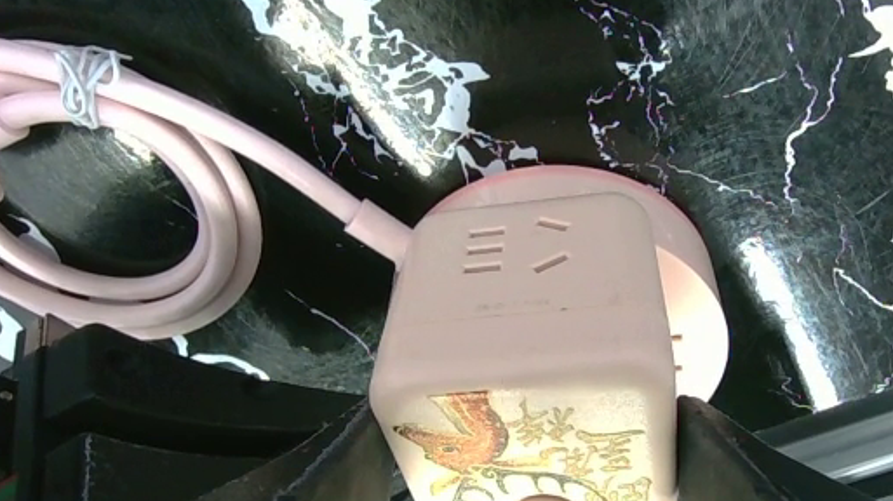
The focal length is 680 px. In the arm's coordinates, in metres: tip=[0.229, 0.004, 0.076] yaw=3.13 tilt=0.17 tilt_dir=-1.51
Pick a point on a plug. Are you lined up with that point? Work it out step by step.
Plug: at (524, 392)
Going straight down, the gripper lands at: (533, 410)
Offset right in the image ~ 0.000 m
Offset up in the image ~ 0.027 m
Image right, in the arm's axes = (cos(yaw), sin(yaw)) = (cos(3.13), sin(3.13)) = (-1.000, 0.012)
Image up, in the arm's axes = (-sin(yaw), cos(yaw)) = (-0.012, -1.000)
Move = offset right * image right + offset up * image up = 0.000 * (-1.000, 0.012) + 0.027 * (-0.012, -1.000) = (0.000, -0.027) m
Target = tip + move = (0.229, 0.004) + (0.000, -0.027) = (0.229, -0.023) m
Length of the move = sqrt(0.000**2 + (-0.027)**2) = 0.027 m
Lined up (within 0.02 m)? 0.027 >= 0.02, so no
